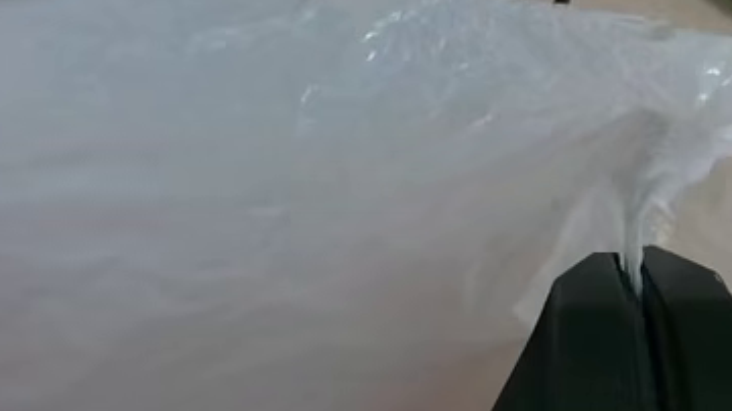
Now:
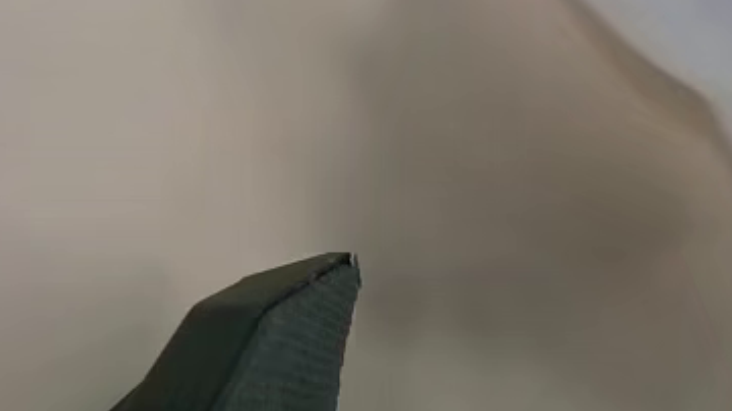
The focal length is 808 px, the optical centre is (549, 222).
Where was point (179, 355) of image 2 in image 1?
on the gripper
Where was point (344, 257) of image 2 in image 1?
on the gripper
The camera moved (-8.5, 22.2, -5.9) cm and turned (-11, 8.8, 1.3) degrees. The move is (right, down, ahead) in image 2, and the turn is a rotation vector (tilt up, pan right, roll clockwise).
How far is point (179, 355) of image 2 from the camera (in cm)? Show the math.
Match in image 1: it moves with the camera, so can't triangulate
Estimated depth ~ 6.8 cm
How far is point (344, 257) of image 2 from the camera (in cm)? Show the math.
Match in image 1: it moves with the camera, so can't triangulate
Estimated depth ~ 9.9 cm
